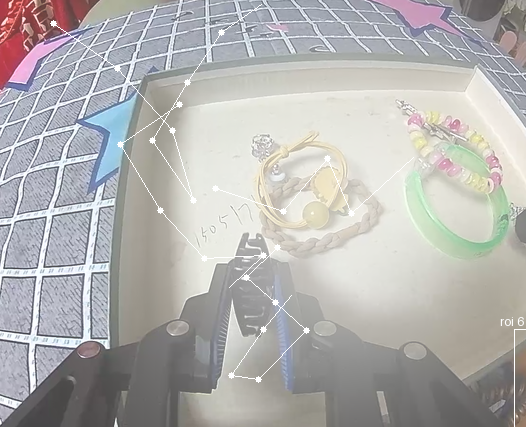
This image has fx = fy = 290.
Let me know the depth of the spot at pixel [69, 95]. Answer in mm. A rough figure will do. 226mm.
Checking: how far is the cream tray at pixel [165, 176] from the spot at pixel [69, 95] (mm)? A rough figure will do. 171mm.
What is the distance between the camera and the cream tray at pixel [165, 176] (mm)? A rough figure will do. 168mm.
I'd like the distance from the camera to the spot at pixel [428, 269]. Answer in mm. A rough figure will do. 137mm.
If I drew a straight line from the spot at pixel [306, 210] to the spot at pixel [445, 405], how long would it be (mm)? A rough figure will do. 109mm.
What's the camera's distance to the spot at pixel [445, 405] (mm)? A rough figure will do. 48mm.
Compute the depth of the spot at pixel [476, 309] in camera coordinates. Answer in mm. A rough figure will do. 124mm.
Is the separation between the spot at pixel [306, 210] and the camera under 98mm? No.
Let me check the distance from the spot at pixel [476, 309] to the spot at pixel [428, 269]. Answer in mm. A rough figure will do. 40mm.
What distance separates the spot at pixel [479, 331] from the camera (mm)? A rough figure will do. 118mm.
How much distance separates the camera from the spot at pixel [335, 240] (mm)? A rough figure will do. 143mm.
